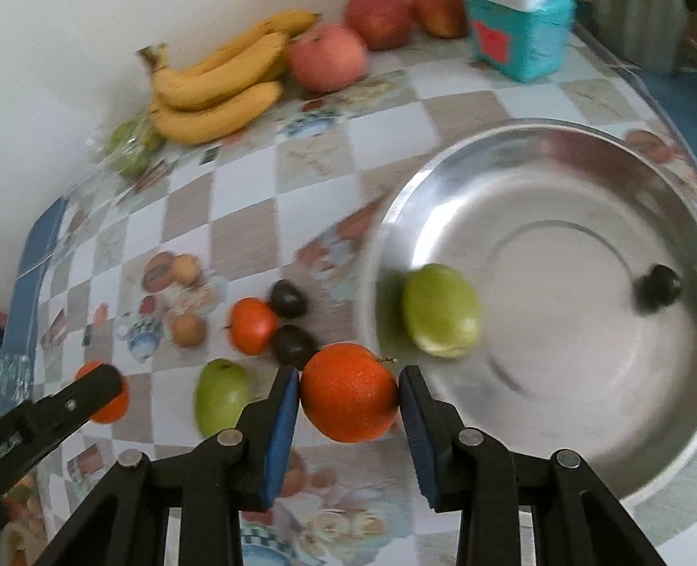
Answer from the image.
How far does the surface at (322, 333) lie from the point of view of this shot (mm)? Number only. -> 205
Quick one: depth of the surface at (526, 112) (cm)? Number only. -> 21.5
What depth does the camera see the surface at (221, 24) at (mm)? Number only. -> 300
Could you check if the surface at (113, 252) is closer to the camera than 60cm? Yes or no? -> yes
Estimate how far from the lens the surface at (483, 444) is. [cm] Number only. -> 7.1
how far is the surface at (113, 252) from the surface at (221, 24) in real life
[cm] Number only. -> 30.6
